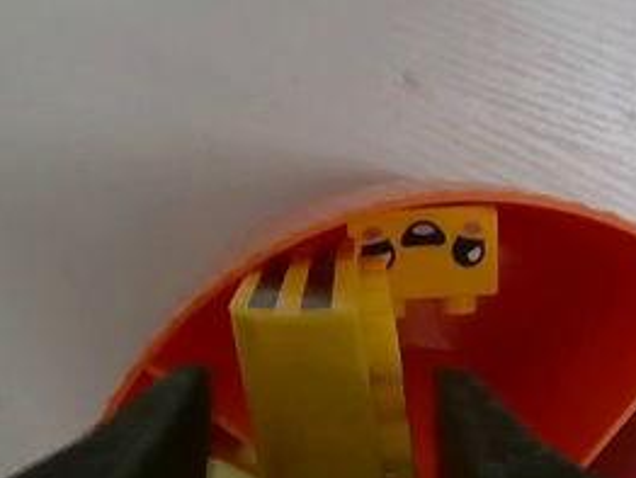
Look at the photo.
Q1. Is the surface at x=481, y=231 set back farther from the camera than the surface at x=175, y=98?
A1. No

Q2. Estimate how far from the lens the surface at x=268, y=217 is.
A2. 9.9 in

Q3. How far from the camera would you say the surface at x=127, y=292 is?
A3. 9.9 in

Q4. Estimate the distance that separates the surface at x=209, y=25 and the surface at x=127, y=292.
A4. 2.8 in

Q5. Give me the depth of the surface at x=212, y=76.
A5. 9.7 in

